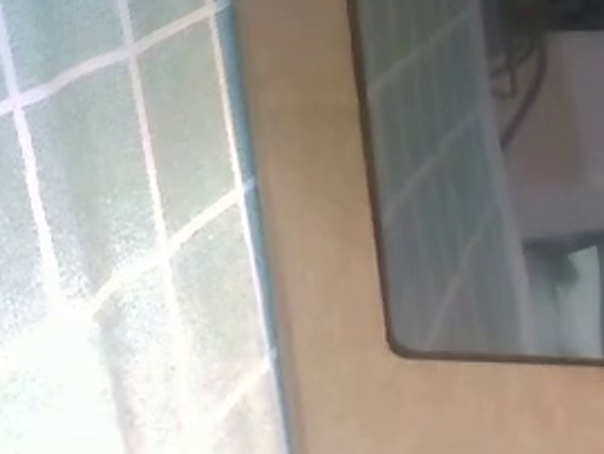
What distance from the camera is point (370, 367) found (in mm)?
344

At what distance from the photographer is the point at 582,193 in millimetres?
306

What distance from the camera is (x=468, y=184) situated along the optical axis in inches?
12.49

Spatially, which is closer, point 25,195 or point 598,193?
point 25,195

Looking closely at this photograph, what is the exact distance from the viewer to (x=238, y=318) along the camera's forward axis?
0.34m

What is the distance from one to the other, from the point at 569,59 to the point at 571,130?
17 mm

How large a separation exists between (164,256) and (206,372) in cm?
3.5

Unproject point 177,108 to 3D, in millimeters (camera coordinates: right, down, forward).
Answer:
(-28, -27, 308)

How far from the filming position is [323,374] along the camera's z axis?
0.35m

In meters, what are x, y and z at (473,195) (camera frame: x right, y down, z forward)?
(0.040, -0.007, 0.318)

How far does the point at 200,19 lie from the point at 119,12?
0.03 m

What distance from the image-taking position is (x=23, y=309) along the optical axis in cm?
26.5

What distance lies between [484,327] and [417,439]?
0.04m

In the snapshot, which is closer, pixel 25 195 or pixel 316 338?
pixel 25 195

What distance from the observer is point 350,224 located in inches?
13.15

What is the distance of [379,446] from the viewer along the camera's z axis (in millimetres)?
354

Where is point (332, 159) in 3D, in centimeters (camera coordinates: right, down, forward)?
(0.7, -1.6, 33.1)

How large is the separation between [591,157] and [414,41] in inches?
1.91

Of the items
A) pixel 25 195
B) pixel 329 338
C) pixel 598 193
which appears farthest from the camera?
pixel 329 338

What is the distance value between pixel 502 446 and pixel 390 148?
0.08m

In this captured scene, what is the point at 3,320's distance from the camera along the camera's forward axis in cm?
26.1

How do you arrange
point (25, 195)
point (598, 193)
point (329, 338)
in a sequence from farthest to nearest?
point (329, 338), point (598, 193), point (25, 195)
